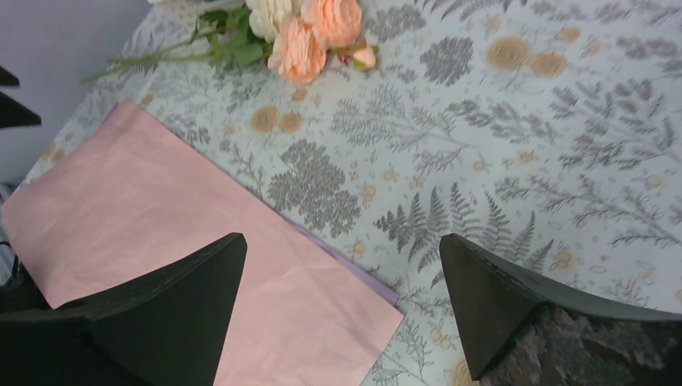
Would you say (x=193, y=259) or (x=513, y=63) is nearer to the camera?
(x=193, y=259)

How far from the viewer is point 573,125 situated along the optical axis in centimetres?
31.4

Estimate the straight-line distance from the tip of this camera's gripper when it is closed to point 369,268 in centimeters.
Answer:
19.9

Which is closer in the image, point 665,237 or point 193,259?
point 193,259

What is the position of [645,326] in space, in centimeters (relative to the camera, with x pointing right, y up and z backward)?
(4.2, -1.8, -4.8)

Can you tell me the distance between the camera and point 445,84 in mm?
371

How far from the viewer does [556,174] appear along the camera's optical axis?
0.31 metres

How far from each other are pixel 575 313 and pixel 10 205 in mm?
803

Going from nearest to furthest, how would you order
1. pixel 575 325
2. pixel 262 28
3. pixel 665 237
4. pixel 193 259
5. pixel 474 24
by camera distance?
pixel 575 325
pixel 193 259
pixel 665 237
pixel 474 24
pixel 262 28

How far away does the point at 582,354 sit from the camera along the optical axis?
0.201 ft

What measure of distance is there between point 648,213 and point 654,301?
68 mm

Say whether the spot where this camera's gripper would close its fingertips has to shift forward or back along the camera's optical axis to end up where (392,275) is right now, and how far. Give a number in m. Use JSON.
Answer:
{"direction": "forward", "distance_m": 0.180}

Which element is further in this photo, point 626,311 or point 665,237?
point 665,237

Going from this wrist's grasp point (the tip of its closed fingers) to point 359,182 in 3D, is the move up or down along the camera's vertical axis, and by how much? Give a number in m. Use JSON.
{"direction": "up", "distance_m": 0.033}

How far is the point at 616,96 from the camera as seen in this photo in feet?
1.01

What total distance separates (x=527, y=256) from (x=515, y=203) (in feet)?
0.15

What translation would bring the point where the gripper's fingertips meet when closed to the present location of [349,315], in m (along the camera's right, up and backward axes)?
(0.006, -0.095, -0.182)

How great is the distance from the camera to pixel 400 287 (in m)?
0.32

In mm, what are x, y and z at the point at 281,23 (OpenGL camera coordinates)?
(-73, 204, -407)

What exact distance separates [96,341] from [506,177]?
32.7 cm

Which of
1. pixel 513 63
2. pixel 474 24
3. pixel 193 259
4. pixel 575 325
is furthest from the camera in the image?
pixel 474 24

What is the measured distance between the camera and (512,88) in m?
0.34

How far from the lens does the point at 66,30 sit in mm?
586

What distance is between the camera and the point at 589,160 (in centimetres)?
30.1

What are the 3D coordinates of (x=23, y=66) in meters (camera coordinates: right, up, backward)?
(-0.528, 0.215, -0.567)

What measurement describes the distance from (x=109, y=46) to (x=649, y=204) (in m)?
0.82

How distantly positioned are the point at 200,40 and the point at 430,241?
474mm
